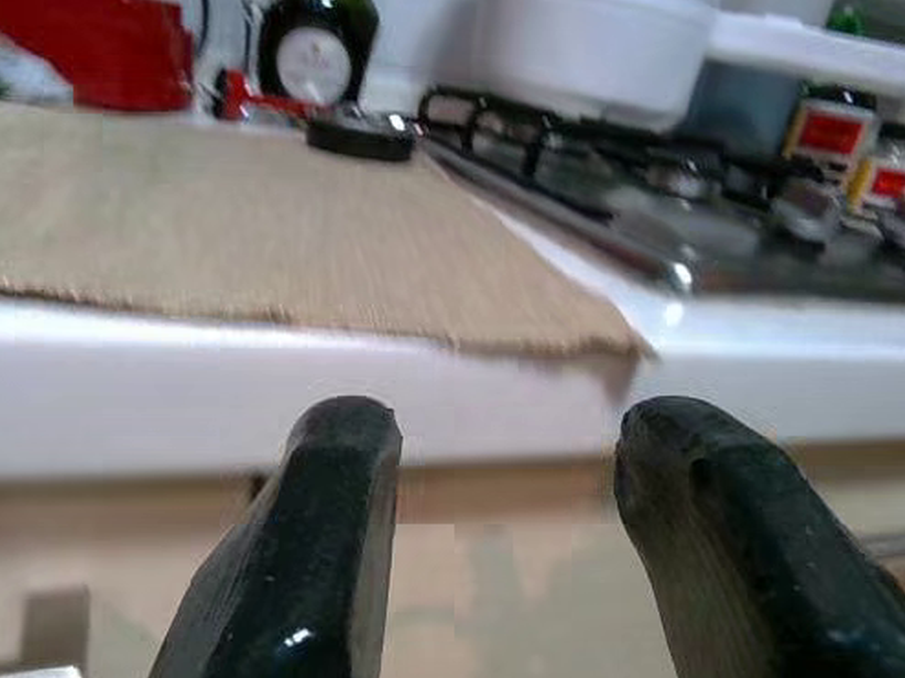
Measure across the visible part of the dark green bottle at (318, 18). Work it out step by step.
Physical size ~ 8.4 cm
Edges: (271, 8), (373, 31)
Size in the image = sqrt((373 - 271)**2 + (31 - 8)**2) = 105 px
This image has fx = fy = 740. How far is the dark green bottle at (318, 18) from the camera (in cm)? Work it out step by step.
Depth = focal length * physical size / size in the image = 740 * 8.4 / 105 = 59.2 cm
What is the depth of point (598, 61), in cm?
55.4
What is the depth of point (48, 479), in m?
0.175
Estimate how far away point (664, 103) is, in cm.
58.6
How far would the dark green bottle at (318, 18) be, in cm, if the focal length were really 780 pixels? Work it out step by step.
Depth = focal length * physical size / size in the image = 780 * 8.4 / 105 = 62.4 cm
